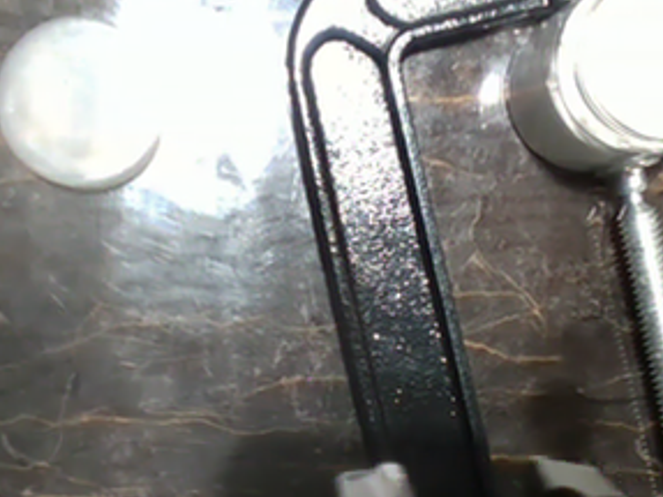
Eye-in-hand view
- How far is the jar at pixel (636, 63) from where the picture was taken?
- About 35.8 cm
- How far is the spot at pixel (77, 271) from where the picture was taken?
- About 41.7 cm
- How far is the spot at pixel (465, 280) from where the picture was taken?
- About 42.9 cm
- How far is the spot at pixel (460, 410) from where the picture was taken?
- About 41.8 cm
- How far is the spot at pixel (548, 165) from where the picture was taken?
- About 43.2 cm
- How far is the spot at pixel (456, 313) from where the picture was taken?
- About 41.2 cm
